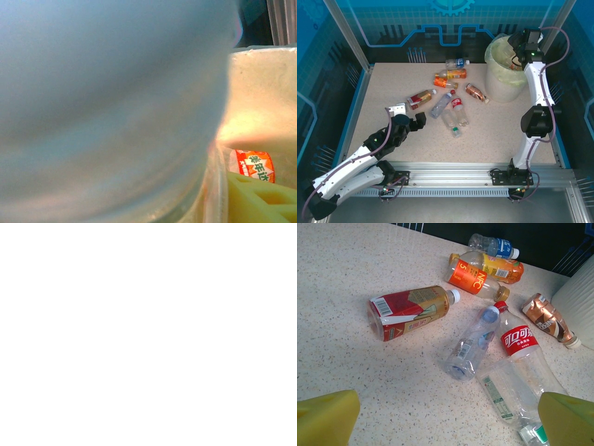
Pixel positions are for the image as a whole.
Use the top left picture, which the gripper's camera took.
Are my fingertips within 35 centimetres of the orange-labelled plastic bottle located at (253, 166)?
yes
